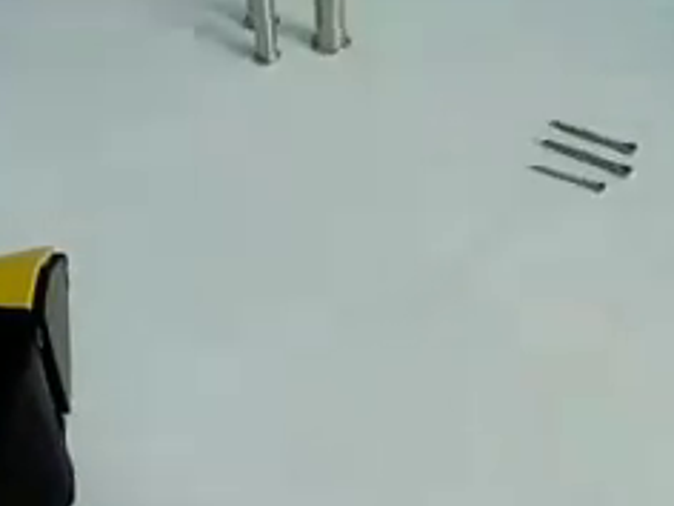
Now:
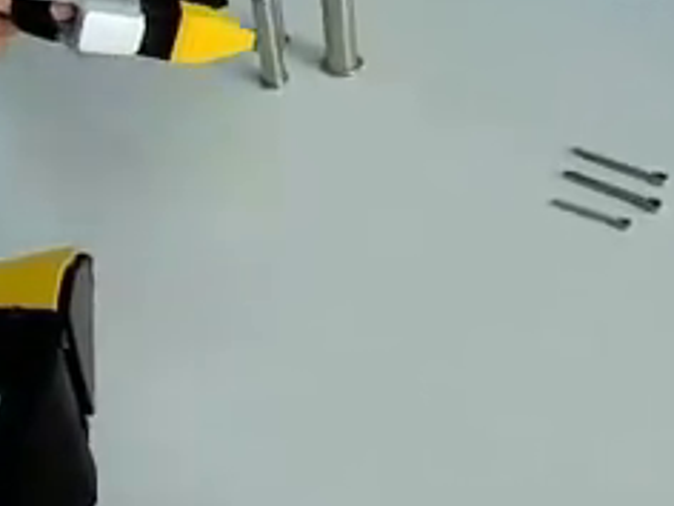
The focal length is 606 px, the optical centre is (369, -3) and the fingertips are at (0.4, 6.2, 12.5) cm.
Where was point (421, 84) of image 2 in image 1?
[405, 62]
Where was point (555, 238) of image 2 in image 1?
[534, 207]
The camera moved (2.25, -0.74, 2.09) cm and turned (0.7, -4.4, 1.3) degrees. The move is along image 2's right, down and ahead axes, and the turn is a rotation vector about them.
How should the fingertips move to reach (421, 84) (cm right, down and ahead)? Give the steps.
In image 1: (405, 62)
Lens distortion: small
With the camera's turn undone = (405, 62) rotated by (-0.7, 4.4, -1.3) degrees = (454, 69)
Parallax in x = 454 − 421 = 33 px
Pixels from centre = 454 − 369 = 85 px
Depth = (focal length × move right − pixels from centre × move ahead) ÷ parallax = (606 × 2.25 − 85 × 2.09) ÷ 33 = (1363.5 − 177.65) ÷ 33 = 1185.85 ÷ 33 = 35.9 cm
Right of the camera = (x − centre x) × depth ÷ focal length = (421 − 369) × 35.9 ÷ 606 = 3.1 cm
Down from the camera = (y − centre y) × depth ÷ focal length = (84 − (-3)) × 35.9 ÷ 606 = 5.2 cm
Offset = (right, down, depth) − fingertips = (3.1, 5.2, 35.9) − (0.4, 6.2, 12.5) = (2.7, -1.0, 23.4) cm
Is that point where the fingertips would close? no
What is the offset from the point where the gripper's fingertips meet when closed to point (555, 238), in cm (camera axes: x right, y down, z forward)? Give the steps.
In image 1: (534, 207)
Lens distortion: too large to triangulate
Depth by eye ≈ 24.7 cm
Right of the camera ≈ 8.3 cm
Down from the camera ≈ 10.8 cm
Offset = (right, down, depth) − fingertips = (8.3, 10.8, 24.7) − (0.4, 6.2, 12.5) = (7.9, 4.6, 12.2) cm
Is that point where the fingertips would close? no
